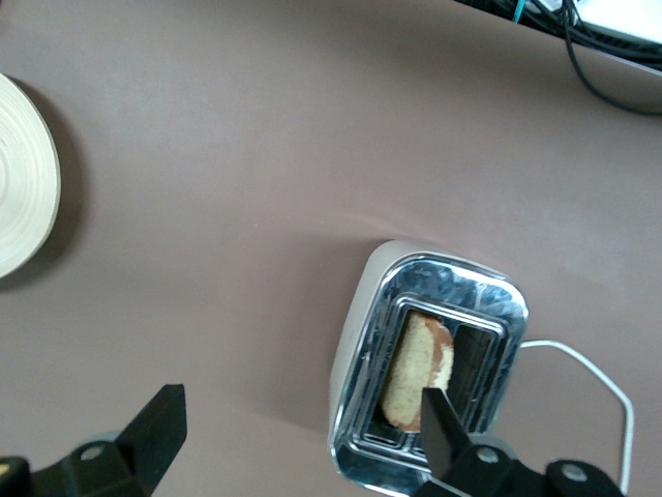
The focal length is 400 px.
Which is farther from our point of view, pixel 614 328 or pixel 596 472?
pixel 614 328

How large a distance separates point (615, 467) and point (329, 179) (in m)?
0.596

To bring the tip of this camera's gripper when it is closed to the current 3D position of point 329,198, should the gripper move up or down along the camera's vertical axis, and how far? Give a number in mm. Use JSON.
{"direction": "up", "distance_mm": 130}

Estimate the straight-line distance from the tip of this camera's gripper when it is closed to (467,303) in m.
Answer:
0.253

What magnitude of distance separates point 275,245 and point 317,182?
103 mm

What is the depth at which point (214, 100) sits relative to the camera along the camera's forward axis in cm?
53.2

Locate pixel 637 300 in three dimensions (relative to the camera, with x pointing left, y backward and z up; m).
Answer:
(-0.432, -0.563, -0.072)

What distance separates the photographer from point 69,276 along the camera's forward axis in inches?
21.96

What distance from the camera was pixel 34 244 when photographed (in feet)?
1.664

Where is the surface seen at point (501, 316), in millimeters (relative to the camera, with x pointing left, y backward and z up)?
(-159, -378, -63)

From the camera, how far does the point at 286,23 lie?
52.2 cm

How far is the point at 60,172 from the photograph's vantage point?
54.3cm

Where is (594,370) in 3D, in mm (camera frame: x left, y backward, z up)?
(-375, -570, -172)

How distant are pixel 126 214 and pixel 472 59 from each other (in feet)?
1.680

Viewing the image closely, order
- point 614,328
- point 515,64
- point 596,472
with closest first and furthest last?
point 596,472
point 515,64
point 614,328

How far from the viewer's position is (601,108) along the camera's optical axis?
1.755 feet

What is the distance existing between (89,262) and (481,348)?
1.707ft

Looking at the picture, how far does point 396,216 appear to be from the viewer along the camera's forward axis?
21.63 inches

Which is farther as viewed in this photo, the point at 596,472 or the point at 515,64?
the point at 515,64

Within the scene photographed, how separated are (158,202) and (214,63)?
20.0 cm

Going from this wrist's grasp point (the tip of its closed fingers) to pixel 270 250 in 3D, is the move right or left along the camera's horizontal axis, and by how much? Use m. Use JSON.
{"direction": "left", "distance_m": 0.076}

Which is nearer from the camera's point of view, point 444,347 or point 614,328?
point 444,347

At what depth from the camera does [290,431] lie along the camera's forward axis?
582 millimetres

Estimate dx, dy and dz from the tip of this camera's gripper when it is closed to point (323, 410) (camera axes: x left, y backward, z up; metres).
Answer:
(0.004, -0.415, -0.172)

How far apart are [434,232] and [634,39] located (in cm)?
36.2

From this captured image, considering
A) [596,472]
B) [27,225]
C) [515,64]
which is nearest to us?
[596,472]

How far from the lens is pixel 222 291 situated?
22.04 inches
